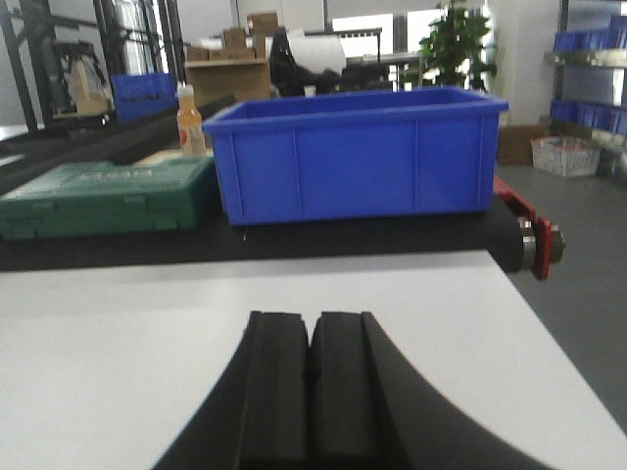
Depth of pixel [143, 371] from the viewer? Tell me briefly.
From the viewpoint of this photo, pixel [143, 371] is 0.525 m away.
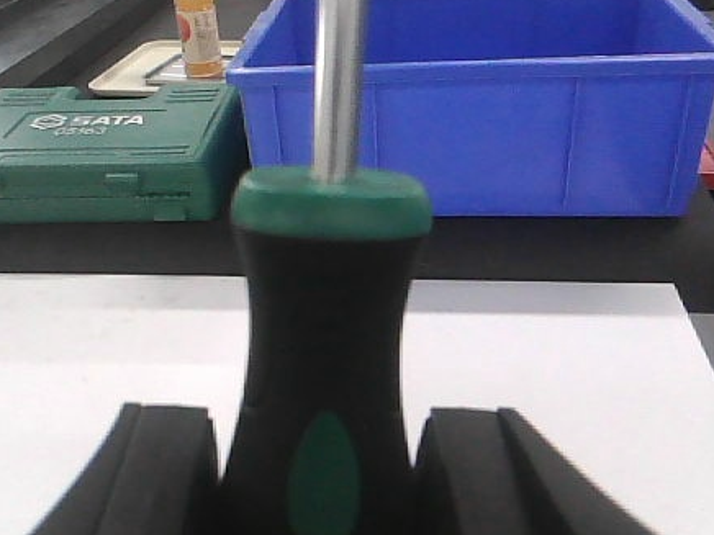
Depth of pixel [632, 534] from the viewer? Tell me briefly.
From the viewpoint of this photo, pixel [632, 534] is 0.086 m away.
